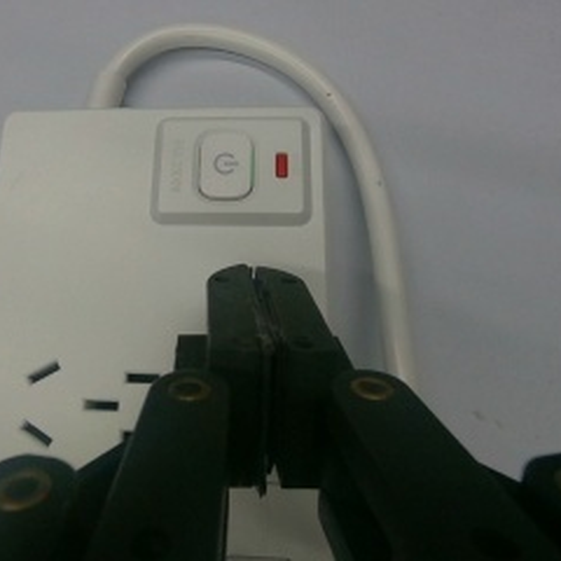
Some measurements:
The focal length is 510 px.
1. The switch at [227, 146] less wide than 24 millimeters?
yep
